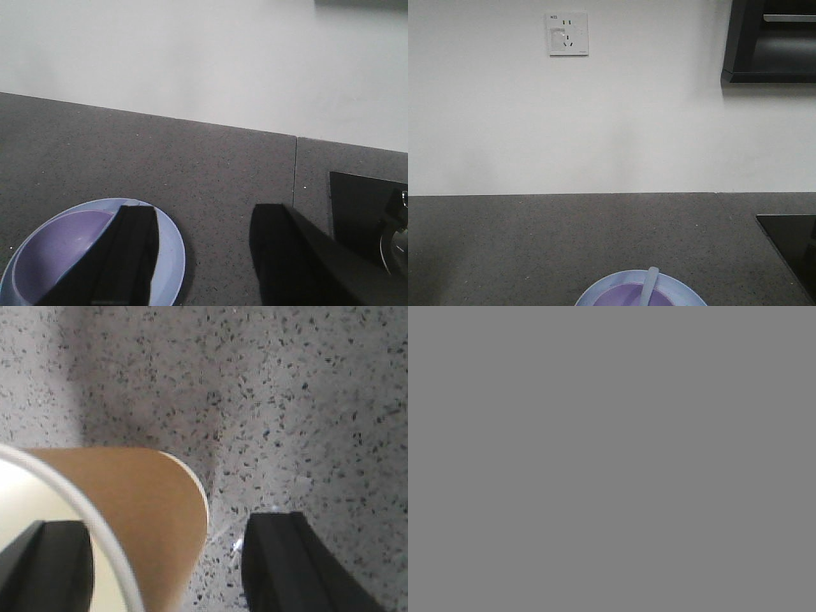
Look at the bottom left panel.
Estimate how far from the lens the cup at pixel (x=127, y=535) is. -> 11.0 centimetres.
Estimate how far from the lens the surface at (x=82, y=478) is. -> 11.1 centimetres.
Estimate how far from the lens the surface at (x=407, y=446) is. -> 20.5 centimetres.
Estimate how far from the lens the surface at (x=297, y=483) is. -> 21.5 centimetres.
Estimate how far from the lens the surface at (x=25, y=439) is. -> 24.1 centimetres.
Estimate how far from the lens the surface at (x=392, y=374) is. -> 20.3 centimetres.
